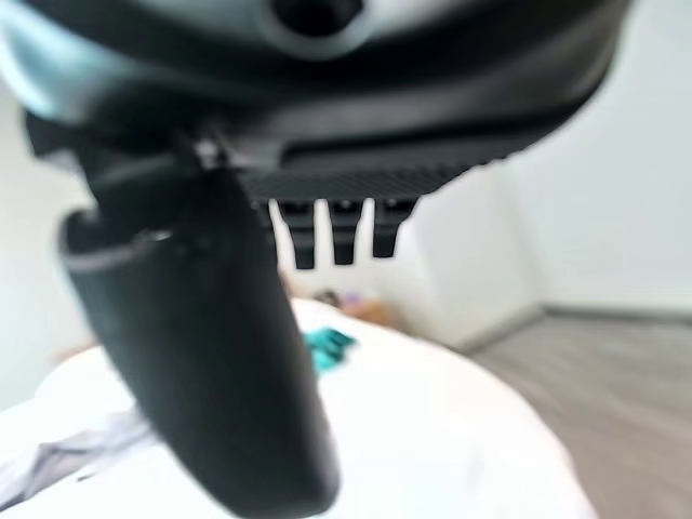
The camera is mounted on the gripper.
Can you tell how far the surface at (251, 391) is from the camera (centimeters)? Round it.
6
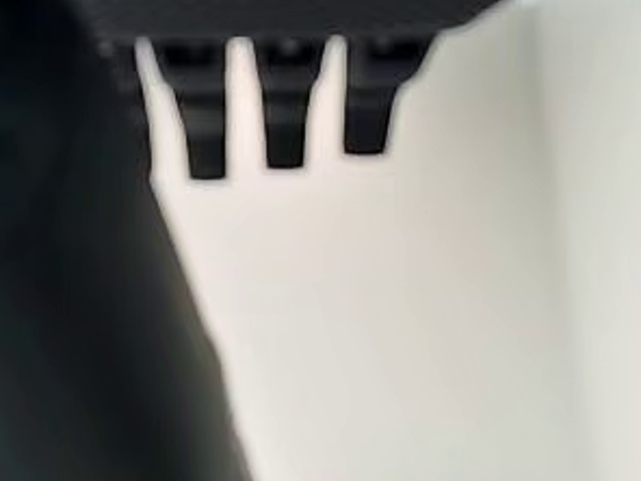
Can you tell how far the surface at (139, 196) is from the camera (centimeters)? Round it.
7
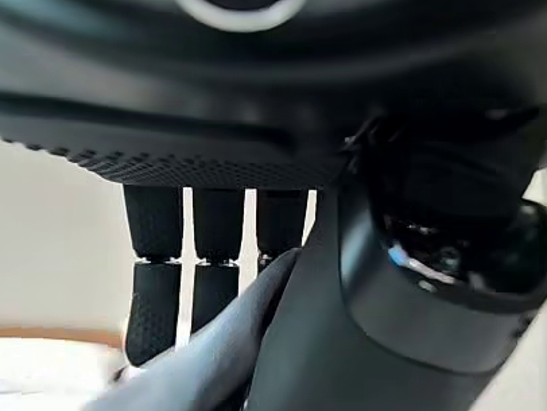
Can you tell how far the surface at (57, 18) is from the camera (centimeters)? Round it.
5
